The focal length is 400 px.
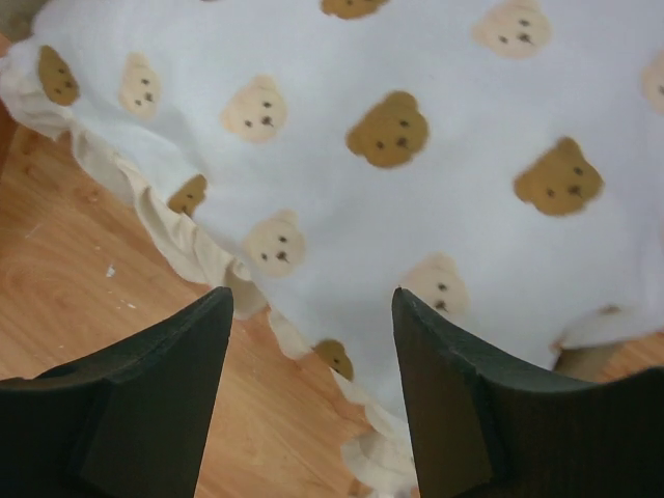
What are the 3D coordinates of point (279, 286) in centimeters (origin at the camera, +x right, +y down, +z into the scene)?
(-2.7, 2.2, 22.2)

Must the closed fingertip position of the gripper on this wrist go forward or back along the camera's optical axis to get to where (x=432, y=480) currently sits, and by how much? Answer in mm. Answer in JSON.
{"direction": "back", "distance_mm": 53}

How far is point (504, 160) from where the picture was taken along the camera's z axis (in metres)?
0.193

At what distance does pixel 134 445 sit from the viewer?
0.247ft

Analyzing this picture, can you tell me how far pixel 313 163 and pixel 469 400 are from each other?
159 mm

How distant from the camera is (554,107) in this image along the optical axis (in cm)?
19.2

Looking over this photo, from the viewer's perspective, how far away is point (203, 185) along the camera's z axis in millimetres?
256

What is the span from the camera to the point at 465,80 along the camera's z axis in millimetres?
198

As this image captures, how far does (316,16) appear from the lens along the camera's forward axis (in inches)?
8.39

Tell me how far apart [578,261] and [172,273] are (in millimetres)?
350

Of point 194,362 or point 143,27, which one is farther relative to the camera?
point 143,27

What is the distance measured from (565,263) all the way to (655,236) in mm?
46

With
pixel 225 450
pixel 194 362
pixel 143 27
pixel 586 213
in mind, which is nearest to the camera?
pixel 194 362

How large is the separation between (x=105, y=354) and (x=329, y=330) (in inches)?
5.71

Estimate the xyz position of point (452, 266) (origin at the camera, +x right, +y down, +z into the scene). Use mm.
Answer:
(61, 10, 199)

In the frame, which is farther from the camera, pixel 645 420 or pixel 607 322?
pixel 607 322

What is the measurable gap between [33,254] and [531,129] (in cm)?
46.1

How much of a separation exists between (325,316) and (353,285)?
0.024 m

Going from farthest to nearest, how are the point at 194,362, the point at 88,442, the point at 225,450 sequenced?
the point at 225,450 → the point at 194,362 → the point at 88,442

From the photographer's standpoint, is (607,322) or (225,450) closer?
(607,322)

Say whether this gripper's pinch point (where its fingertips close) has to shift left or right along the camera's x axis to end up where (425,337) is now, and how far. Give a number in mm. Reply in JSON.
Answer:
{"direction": "right", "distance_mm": 31}

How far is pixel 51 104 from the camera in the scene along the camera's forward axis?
0.292m

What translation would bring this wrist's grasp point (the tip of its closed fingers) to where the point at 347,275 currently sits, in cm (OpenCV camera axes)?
(1.6, -0.4, 6.1)

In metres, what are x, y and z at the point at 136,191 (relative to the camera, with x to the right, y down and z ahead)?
(-0.136, -0.039, 0.284)

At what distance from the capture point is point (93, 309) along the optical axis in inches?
15.83

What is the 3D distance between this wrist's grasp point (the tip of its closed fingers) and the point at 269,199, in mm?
83

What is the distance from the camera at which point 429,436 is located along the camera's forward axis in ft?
0.323
